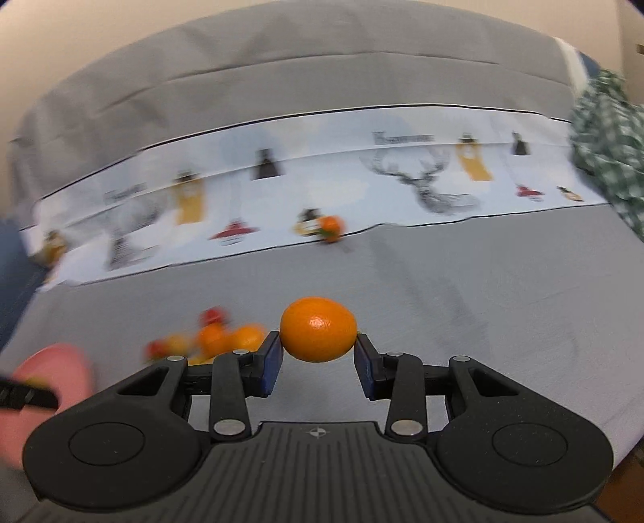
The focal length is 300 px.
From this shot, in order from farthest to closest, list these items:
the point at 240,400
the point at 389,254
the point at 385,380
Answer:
the point at 389,254 > the point at 385,380 > the point at 240,400

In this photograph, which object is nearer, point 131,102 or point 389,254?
point 389,254

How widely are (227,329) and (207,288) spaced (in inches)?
3.74

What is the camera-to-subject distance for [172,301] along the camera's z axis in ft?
1.283

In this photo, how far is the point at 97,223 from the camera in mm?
547

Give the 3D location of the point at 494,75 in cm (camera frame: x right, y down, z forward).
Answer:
(42.8, -47.6, 53.2)

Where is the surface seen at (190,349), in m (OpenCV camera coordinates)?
(-0.147, 0.091, 0.314)

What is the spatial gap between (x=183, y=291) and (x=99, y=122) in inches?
17.15

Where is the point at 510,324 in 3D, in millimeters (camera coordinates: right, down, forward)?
(216, 62, 288)

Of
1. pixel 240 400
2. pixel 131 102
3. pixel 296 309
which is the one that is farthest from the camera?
pixel 131 102

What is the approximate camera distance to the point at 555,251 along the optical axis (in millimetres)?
372

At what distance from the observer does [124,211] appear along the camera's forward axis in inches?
21.18

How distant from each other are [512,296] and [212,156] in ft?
1.850

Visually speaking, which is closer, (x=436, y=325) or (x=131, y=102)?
(x=436, y=325)

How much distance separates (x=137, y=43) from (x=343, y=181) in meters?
0.559

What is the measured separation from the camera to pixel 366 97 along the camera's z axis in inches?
21.24

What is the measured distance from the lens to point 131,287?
43.0 cm

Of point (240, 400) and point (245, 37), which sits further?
point (245, 37)

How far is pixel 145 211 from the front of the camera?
540mm

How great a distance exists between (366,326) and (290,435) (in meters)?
0.271

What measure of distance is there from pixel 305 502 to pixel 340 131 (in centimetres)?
61.7

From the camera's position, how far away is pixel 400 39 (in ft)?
1.609

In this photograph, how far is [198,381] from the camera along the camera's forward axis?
86mm
